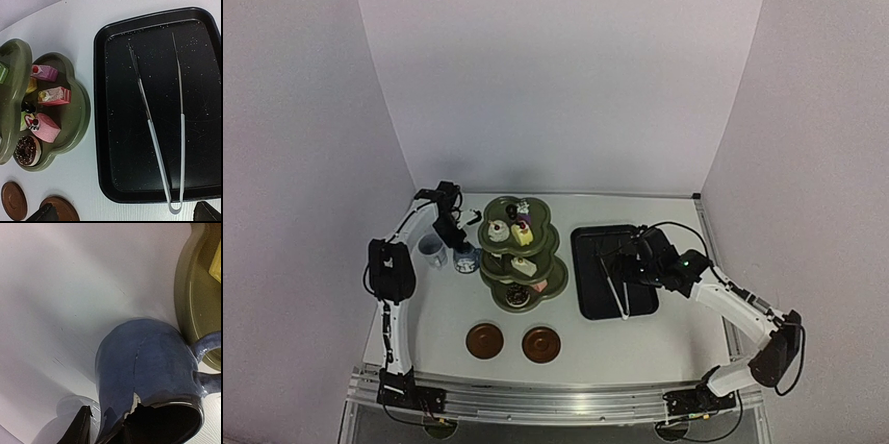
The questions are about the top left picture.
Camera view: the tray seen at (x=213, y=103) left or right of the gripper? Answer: Right
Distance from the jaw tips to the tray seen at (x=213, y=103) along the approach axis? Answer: Around 7.7 inches
